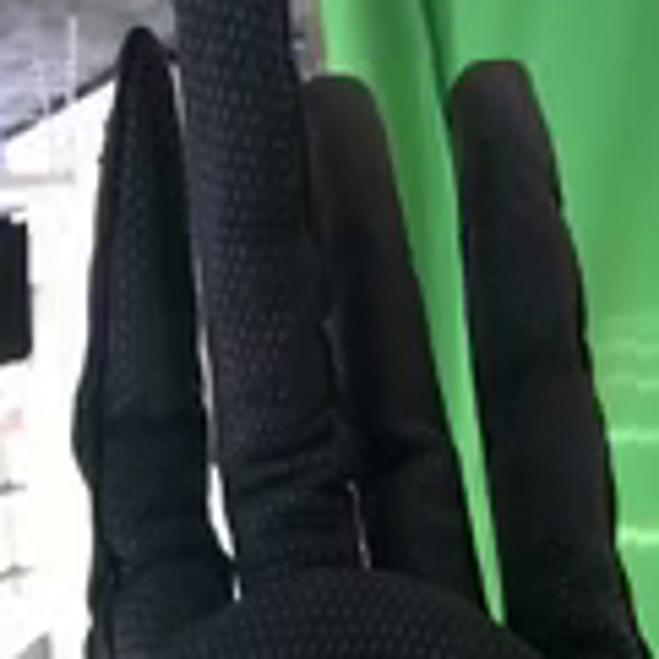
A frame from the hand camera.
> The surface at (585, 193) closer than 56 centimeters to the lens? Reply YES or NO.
NO.
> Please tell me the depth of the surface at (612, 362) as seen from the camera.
From the viewpoint of this photo, the surface at (612, 362) is 99.0 centimeters away.
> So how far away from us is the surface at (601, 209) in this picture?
The camera is separated from the surface at (601, 209) by 97.1 centimeters.
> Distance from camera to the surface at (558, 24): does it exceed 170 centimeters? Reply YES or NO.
NO.
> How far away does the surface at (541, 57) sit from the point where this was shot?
From the lens, the surface at (541, 57) is about 100.5 centimeters away.
